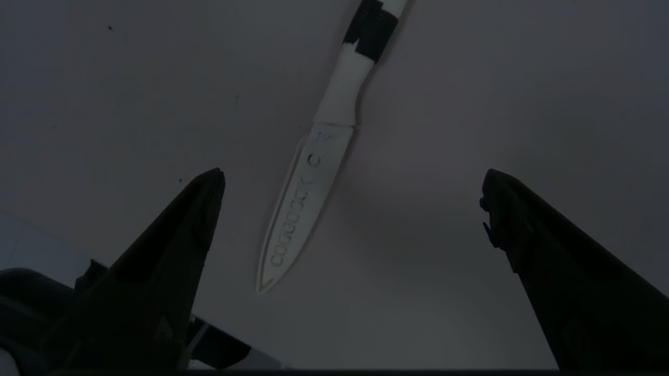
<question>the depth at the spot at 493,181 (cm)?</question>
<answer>About 11.4cm from the camera.</answer>
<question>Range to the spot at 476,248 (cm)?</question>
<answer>Looks like 19.6cm.</answer>
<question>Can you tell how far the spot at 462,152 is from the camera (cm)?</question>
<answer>The depth is 19.0cm.</answer>
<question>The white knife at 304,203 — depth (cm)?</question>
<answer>Roughly 20.0cm.</answer>
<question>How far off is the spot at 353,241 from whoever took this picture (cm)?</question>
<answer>The spot at 353,241 sits about 20.4cm away.</answer>
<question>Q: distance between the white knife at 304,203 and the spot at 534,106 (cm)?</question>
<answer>Estimated: 13.7cm.</answer>
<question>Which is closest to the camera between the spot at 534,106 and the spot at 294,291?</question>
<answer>The spot at 534,106 is in front.</answer>
